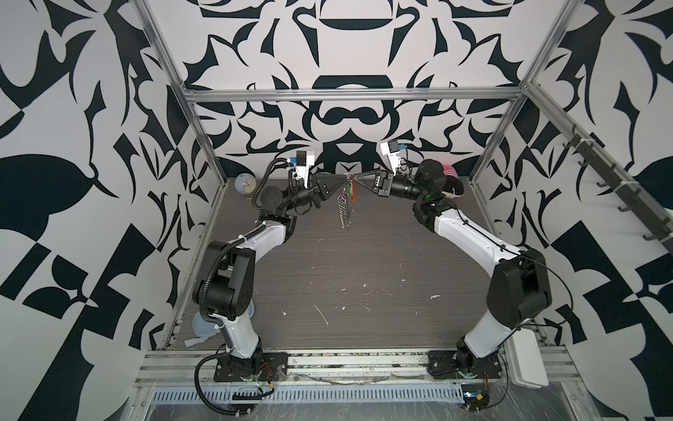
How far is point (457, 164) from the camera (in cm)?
124.5
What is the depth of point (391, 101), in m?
1.006
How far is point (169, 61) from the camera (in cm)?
86.2
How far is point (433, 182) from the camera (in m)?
0.613
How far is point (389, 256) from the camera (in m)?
0.984
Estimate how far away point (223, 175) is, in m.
1.262
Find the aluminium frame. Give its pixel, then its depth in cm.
(194, 94), 95.1 cm
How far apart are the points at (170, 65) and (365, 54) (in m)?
0.639
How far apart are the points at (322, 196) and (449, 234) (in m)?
0.329
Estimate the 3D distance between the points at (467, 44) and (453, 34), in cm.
6.4
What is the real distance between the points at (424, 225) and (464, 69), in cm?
61.3
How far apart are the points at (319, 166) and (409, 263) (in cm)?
59.4
